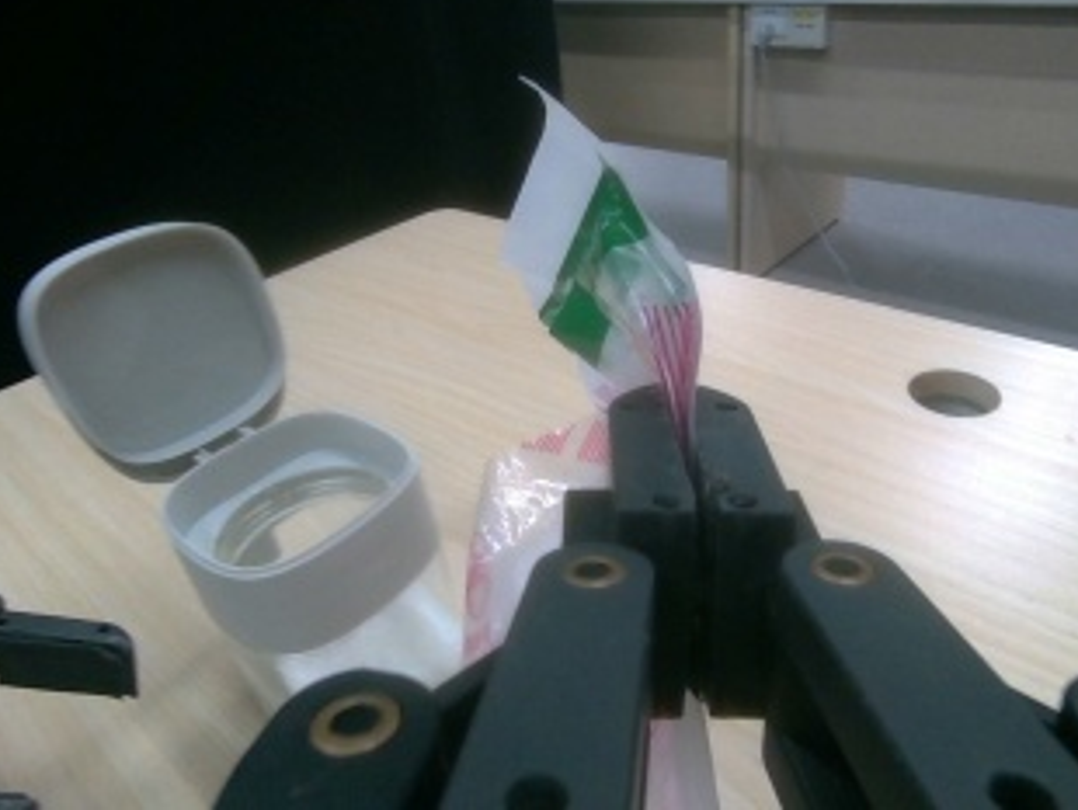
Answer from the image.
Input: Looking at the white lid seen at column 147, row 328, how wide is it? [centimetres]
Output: 7.6 cm
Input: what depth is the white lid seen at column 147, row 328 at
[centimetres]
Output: 24.9 cm
